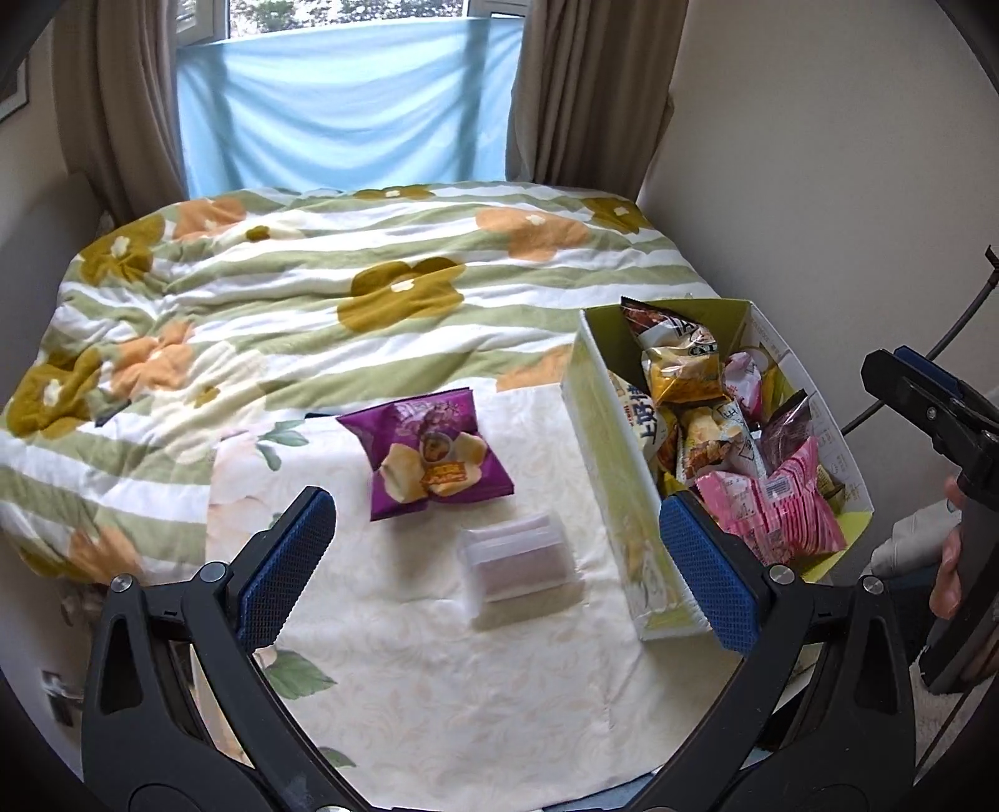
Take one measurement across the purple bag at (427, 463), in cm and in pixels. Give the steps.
Physical span ~ 9.1 cm
Opposite edges: (414, 397), (435, 500)
Span in pixels = sqrt((435 - 414)**2 + (500 - 397)**2) = 105 px
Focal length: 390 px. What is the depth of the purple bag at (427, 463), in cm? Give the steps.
Depth = focal length * physical span / span in pixels = 390 * 9.1 / 105 = 33.8 cm
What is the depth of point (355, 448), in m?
0.369
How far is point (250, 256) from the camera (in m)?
0.738
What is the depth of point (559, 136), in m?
1.073
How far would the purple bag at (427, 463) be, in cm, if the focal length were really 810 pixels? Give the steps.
Depth = focal length * physical span / span in pixels = 810 * 9.1 / 105 = 70.2 cm
